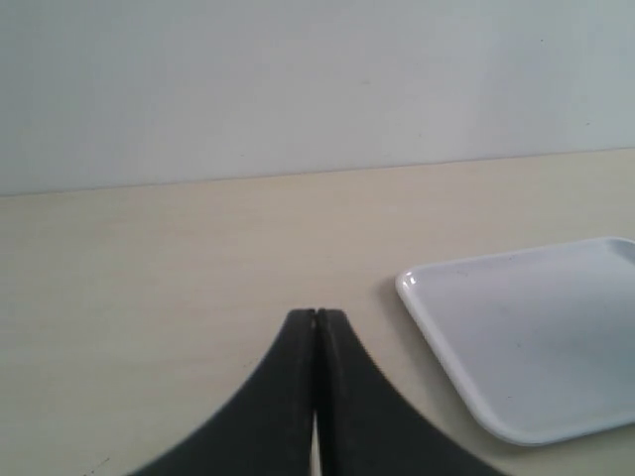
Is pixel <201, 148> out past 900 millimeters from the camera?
no
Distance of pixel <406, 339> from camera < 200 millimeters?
no
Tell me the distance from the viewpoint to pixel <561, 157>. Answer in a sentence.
Seen from the camera, pixel <561, 157> lies at a depth of 713 millimeters.
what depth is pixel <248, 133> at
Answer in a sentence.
The depth of pixel <248, 133> is 654 millimeters.
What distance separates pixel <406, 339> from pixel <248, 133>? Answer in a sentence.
The vector from pixel <406, 339> to pixel <248, 133> has a length of 370 millimeters.
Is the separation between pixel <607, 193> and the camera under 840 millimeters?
yes
